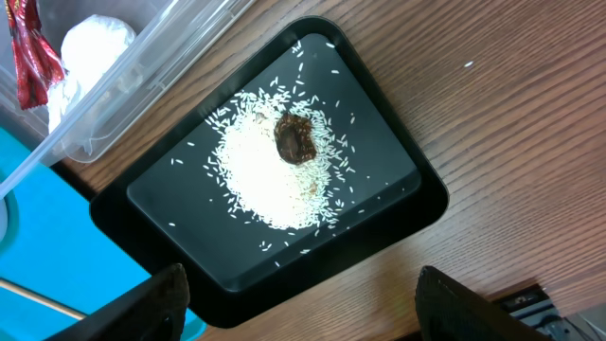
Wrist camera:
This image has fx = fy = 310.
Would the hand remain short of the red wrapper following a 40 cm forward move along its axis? no
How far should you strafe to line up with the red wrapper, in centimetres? left by 20.0 cm
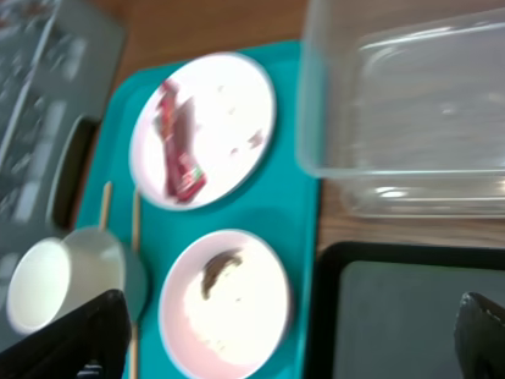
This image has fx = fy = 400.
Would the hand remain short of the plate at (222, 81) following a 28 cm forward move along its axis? yes
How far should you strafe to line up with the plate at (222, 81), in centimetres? left by 8.2 cm
